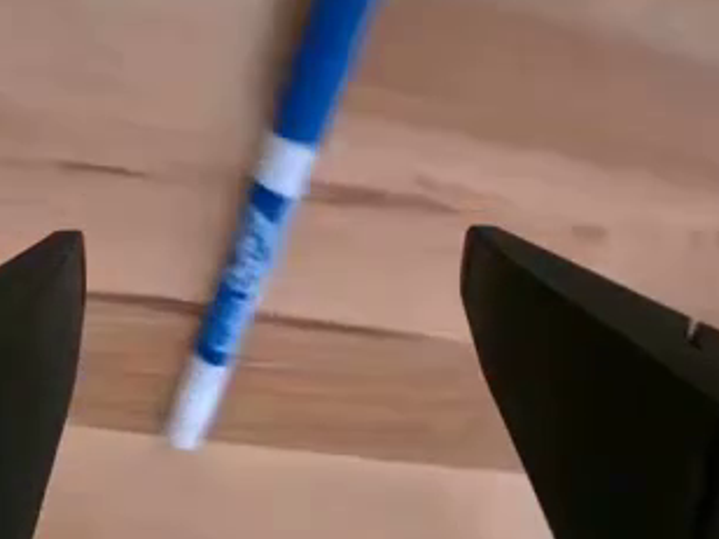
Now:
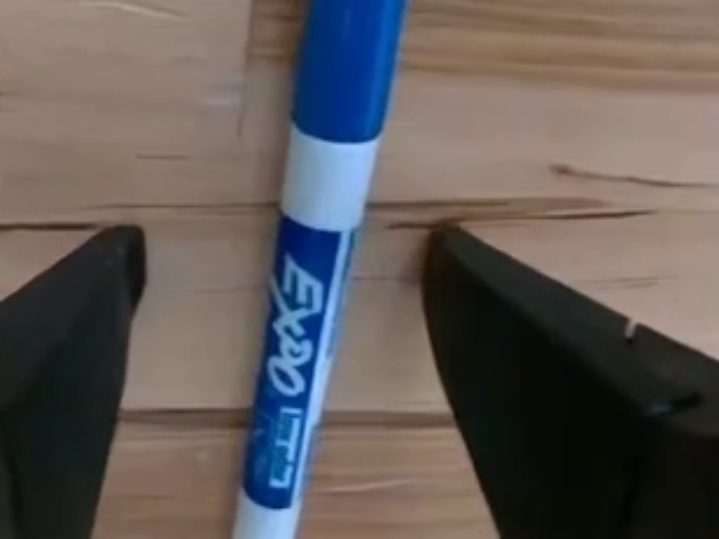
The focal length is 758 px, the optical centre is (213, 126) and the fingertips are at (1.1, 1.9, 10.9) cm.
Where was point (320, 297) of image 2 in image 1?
[271, 235]
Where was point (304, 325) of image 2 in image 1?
[259, 250]
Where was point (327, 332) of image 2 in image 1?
[272, 258]
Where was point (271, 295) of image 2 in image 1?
[232, 222]
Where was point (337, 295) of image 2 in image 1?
[281, 235]
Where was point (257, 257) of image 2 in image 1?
[227, 200]
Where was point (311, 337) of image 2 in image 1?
[262, 258]
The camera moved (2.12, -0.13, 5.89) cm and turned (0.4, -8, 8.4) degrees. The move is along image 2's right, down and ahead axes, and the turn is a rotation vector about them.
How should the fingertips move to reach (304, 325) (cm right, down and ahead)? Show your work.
Same point in image 1: (259, 250)
Lens distortion: small
With the camera's turn undone = (259, 250) rotated by (-0.4, 8, -8.4) degrees = (385, 242)
Shift in y = 242 - 325 = -83 px
Pixels from centre = 242 - 126 = 116 px
Depth = (focal length * move down - pixels from centre * move ahead) / shift = (758 * (-0.13) - 116 * 5.89) / (-83) = (-98.54 - 683.24) / (-83) = -781.78 / (-83) = 9.4 cm
Right of the camera = (x - centre x) * depth / focal length = (304 - 213) * 9.4 / 758 = 1.1 cm
Down from the camera = (y - centre y) * depth / focal length = (325 - 126) * 9.4 / 758 = 2.5 cm
From the fingertips = (right, down, depth) - fingertips = (1.1, 2.5, 9.4) - (1.1, 1.9, 10.9) = (0.0, 0.6, -1.5) cm
Between the fingers? yes
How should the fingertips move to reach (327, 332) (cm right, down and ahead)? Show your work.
Same point in image 1: (272, 258)
Lens distortion: small
With the camera's turn undone = (272, 258) rotated by (-0.4, 8, -8.4) degrees = (400, 248)
Shift in y = 248 - 332 = -84 px
Pixels from centre = 248 - 126 = 122 px
Depth = (focal length * move down - pixels from centre * move ahead) / shift = (758 * (-0.13) - 122 * 5.89) / (-84) = (-98.54 - 718.58) / (-84) = -817.12 / (-84) = 9.7 cm
Right of the camera = (x - centre x) * depth / focal length = (327 - 213) * 9.7 / 758 = 1.5 cm
Down from the camera = (y - centre y) * depth / focal length = (332 - 126) * 9.7 / 758 = 2.6 cm
From the fingertips = (right, down, depth) - fingertips = (1.5, 2.6, 9.7) - (1.1, 1.9, 10.9) = (0.4, 0.7, -1.2) cm
Between the fingers? yes
